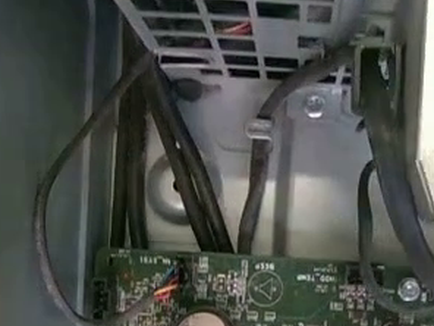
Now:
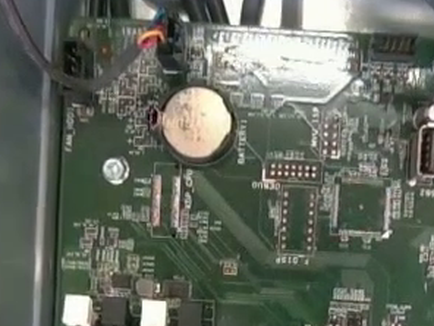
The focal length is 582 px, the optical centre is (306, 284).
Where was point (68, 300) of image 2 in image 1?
out of view
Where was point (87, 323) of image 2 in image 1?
out of view
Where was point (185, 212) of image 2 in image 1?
out of view
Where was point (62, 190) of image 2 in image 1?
out of view
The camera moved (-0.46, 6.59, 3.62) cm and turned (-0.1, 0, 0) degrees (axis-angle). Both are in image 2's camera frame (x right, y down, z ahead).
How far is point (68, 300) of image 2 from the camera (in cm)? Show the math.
Same point in image 1: out of view, so can't triangulate
Depth ≈ 15.5 cm
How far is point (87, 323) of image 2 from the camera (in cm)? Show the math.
Same point in image 1: out of view, so can't triangulate
Depth ≈ 15.7 cm
